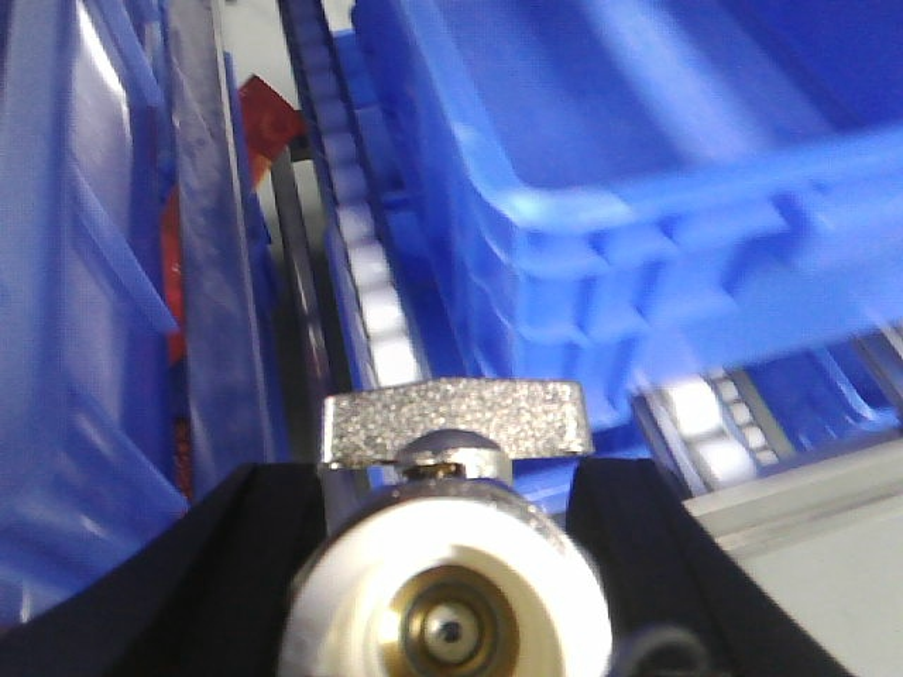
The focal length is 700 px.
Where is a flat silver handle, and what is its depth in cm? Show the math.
Pixel: (447, 418)
Opposite edges: (323, 426), (585, 414)
Apparent span = sqrt((585 - 323)**2 + (426 - 414)**2) = 262 px
True span ~ 4.7 cm
Depth = focal length * true span / apparent span = 700 * 4.7 / 262 = 12.6 cm
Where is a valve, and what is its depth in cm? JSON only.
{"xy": [447, 607], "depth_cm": 8.5}
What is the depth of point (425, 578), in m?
0.085
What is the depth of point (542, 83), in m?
0.502
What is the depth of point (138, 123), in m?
0.404
